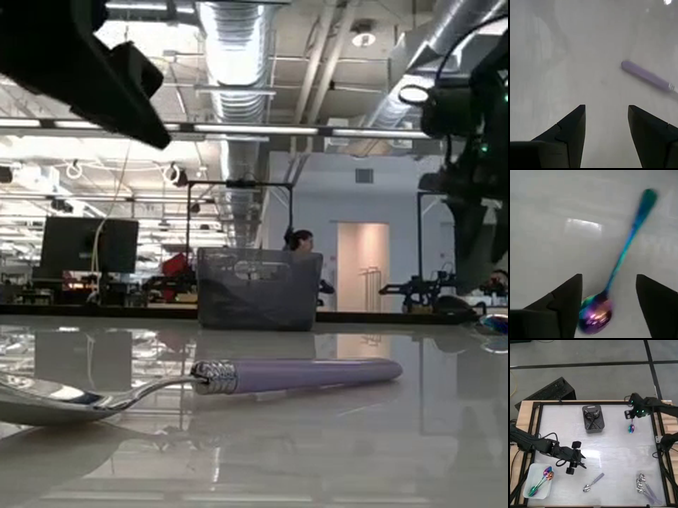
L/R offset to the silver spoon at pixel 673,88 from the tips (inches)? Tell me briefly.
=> 4.8 inches right, approximately.
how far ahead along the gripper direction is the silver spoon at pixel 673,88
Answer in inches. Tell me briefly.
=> Approx. 5.3 inches.
